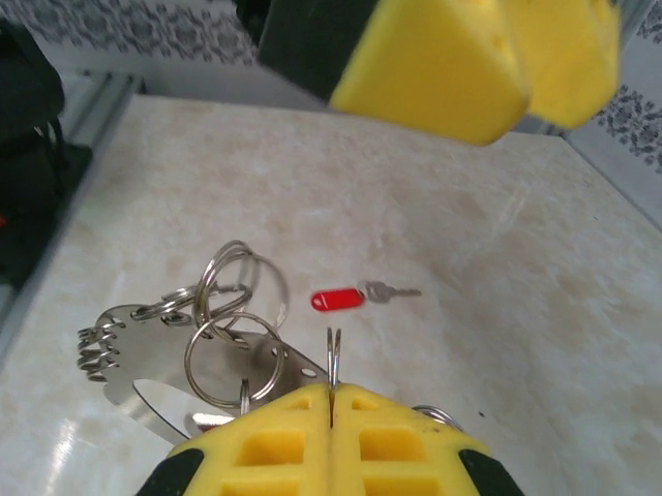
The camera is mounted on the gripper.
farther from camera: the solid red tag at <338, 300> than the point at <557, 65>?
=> yes
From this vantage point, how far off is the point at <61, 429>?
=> ~0.249m
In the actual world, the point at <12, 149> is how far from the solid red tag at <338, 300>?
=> ~0.289m
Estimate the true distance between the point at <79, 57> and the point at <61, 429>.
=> ~0.550m
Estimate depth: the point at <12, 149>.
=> ~0.317m
